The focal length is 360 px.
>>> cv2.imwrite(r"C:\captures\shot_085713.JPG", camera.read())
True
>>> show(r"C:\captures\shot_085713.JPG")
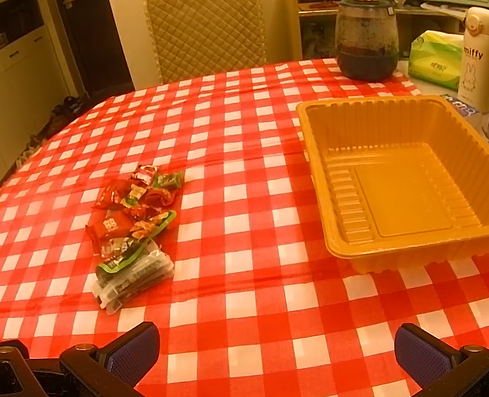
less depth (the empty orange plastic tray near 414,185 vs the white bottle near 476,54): The empty orange plastic tray.
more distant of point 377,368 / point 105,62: Point 105,62.
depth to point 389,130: 0.475 m.
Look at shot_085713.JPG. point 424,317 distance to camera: 0.276 m.
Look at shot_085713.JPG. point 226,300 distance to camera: 0.330 m.
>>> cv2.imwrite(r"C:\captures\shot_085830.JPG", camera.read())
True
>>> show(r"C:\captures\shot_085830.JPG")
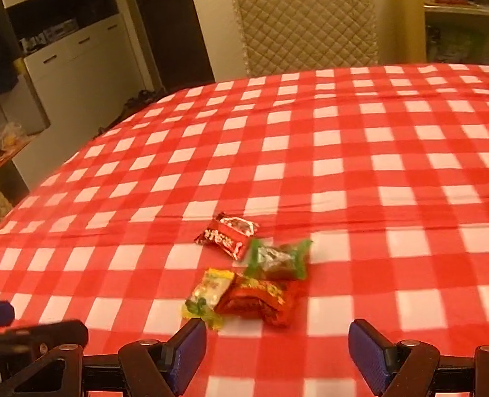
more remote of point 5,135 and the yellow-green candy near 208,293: Point 5,135.
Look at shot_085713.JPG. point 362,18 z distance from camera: 0.594 m.
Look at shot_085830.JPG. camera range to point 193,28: 2.835 m.
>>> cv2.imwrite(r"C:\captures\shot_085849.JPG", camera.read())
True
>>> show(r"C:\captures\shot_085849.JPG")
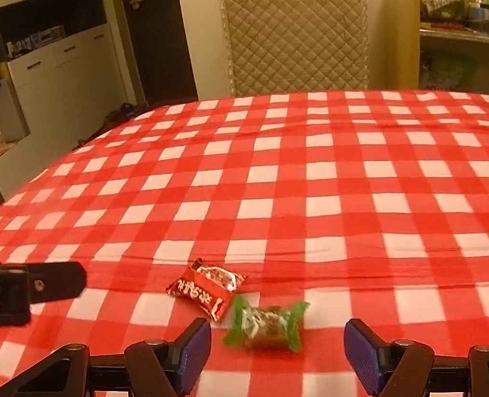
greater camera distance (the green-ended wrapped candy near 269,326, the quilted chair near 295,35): The quilted chair.
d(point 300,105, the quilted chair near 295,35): 0.627 m.
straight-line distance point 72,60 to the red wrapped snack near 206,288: 2.655 m.
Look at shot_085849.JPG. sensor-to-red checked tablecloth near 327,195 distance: 0.299 m.
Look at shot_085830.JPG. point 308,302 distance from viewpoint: 0.215 m.
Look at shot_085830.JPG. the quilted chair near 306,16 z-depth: 1.012 m.
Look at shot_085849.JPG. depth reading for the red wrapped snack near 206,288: 0.216 m.
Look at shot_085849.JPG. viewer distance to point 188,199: 0.330 m.
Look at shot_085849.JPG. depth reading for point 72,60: 2.304 m.
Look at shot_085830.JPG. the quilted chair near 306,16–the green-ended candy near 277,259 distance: 1.001 m.
